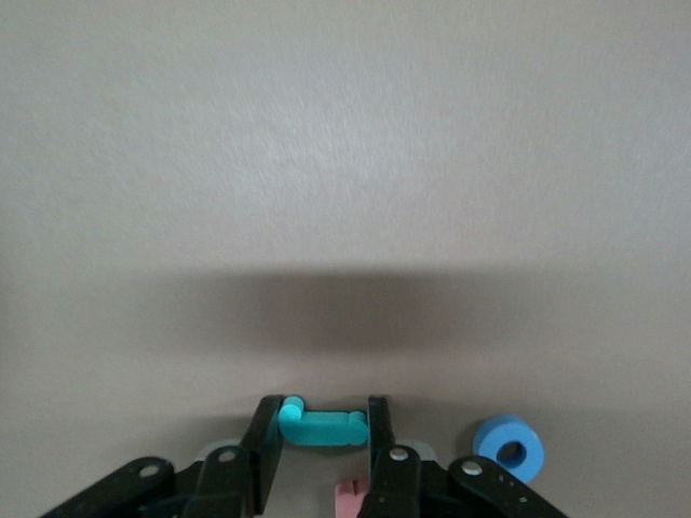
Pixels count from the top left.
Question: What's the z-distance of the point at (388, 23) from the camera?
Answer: around 5.8 inches

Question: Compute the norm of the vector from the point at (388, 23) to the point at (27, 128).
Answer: around 5.3 inches

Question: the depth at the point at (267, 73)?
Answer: around 5.8 inches

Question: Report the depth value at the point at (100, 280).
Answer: around 6.0 inches

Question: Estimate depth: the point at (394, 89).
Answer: around 5.9 inches

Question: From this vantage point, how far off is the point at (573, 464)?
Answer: around 6.4 inches

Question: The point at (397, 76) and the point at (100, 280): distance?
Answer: around 5.2 inches

